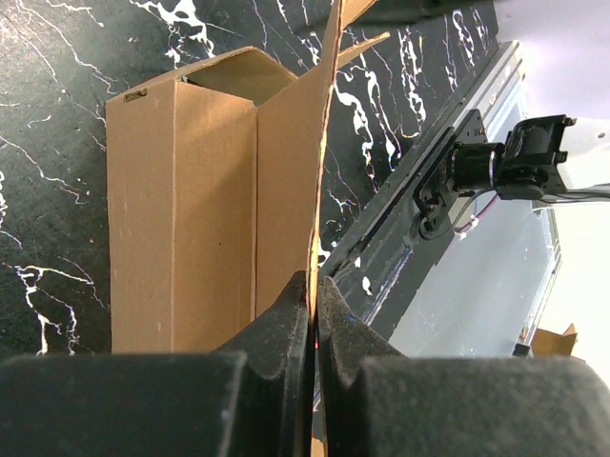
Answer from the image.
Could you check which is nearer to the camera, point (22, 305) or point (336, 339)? Point (336, 339).
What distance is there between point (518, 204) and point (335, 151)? Approximately 51.2 cm.
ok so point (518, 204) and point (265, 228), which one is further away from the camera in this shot Point (518, 204).
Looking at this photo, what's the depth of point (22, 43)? Approximately 22.6 cm.
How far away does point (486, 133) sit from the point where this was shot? Approximately 62.1 cm.
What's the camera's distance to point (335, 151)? Approximately 40.3 cm.
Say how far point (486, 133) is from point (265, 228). Approximately 51.8 cm.
